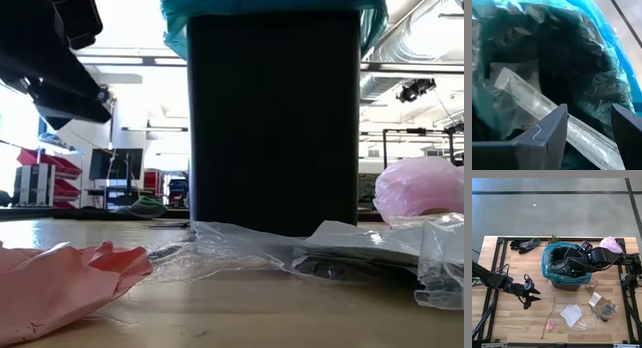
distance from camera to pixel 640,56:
71.7 in
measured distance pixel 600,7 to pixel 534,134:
83.4 in
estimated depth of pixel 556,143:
2.7 in
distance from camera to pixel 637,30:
76.3 in
